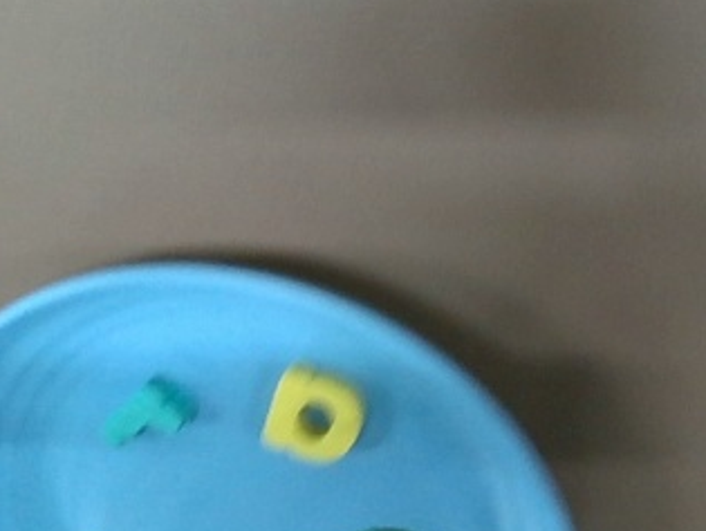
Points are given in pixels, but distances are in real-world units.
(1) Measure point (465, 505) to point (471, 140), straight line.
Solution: About 0.101 m.
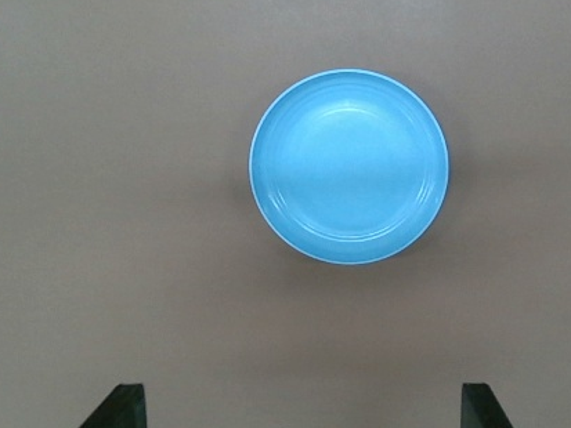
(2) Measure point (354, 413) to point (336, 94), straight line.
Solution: About 0.364 m.
